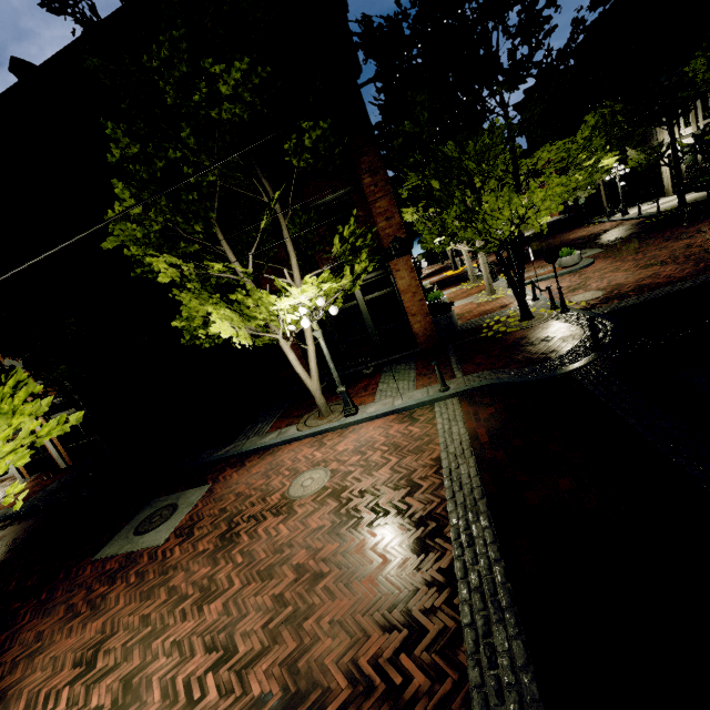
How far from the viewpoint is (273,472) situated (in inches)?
353

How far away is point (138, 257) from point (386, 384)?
7563 mm

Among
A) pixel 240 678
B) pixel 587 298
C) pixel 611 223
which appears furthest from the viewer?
pixel 611 223

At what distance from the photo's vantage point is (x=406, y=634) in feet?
13.2

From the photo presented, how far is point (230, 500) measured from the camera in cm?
841

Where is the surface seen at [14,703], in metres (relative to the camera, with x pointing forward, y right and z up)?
(5.17, -4.95, -5.08)

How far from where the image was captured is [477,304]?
56.3 ft

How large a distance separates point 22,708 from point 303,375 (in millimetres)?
7710

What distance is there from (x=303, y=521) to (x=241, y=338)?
4553mm

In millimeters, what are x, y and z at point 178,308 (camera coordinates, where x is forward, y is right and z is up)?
(14992, -7473, 1944)

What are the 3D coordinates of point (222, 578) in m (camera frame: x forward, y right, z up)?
(6.02, -2.25, -3.79)

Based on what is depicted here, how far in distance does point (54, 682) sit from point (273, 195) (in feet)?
33.6

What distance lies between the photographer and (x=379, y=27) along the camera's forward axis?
9586 millimetres

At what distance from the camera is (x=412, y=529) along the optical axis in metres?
5.46

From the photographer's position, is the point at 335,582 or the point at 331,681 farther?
the point at 335,582

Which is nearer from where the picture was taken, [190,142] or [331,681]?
[331,681]

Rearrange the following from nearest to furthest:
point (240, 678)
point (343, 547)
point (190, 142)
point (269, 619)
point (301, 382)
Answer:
point (240, 678) < point (269, 619) < point (343, 547) < point (190, 142) < point (301, 382)

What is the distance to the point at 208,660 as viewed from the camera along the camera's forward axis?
465 cm

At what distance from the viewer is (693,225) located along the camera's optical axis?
643 inches

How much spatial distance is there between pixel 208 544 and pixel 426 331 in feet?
31.4

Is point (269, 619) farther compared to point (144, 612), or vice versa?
point (144, 612)

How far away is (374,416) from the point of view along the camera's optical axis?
9.59m

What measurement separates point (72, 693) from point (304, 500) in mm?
4104
